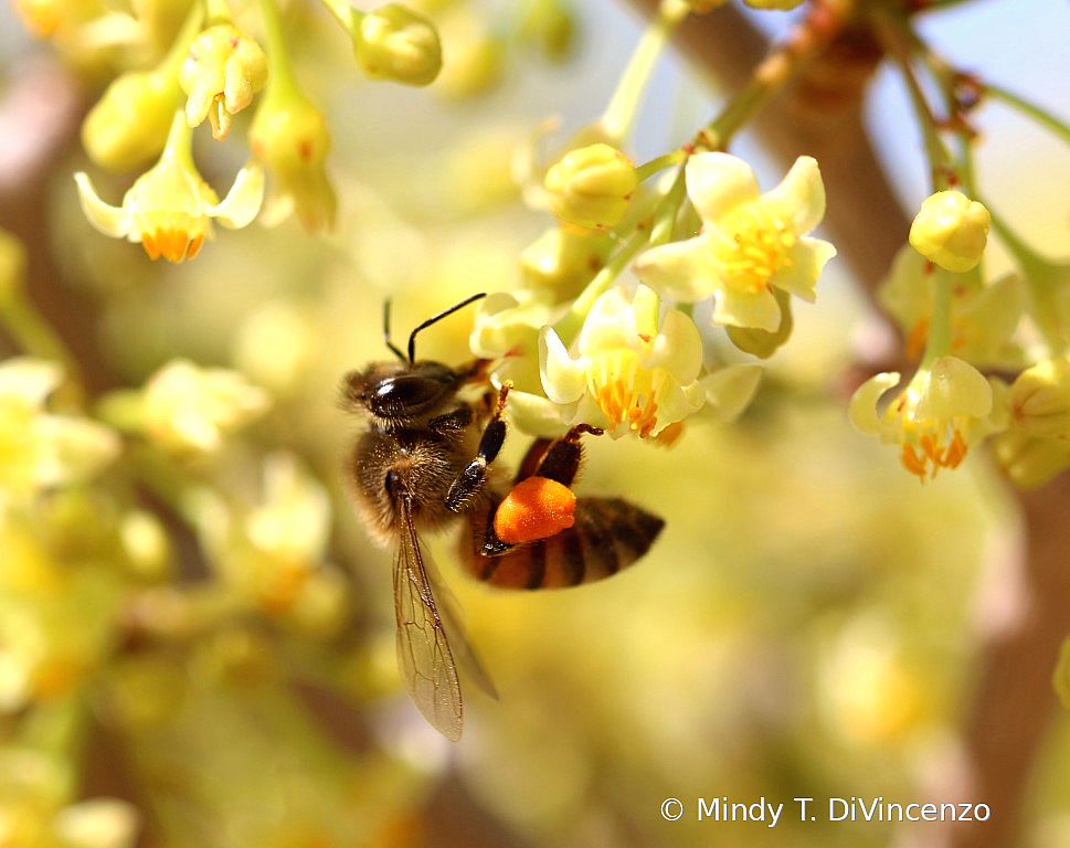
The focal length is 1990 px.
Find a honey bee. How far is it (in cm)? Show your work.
Position in the image: (467, 486)
Opposite edges: (388, 304), (494, 695)
Span in pixels = √((494 - 388)² + (695 - 304)²) = 405 px
Physical span ≈ 1.7 cm
Distance = focal length · physical span / span in pixels = 1990 · 1.7 / 405 = 8.4 cm
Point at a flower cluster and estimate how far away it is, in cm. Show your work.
Position in the image: (650, 318)
Opposite edges: (501, 381), (819, 186)
Span in pixels = √((819 - 501)² + (381 - 186)²) = 373 px
Physical span ≈ 1.3 cm
Distance = focal length · physical span / span in pixels = 1990 · 1.3 / 373 = 6.9 cm
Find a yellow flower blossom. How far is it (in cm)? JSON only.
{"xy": [743, 241], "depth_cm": 6.8}
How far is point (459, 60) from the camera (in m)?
0.10
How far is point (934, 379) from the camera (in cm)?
6.9
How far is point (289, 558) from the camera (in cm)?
9.3
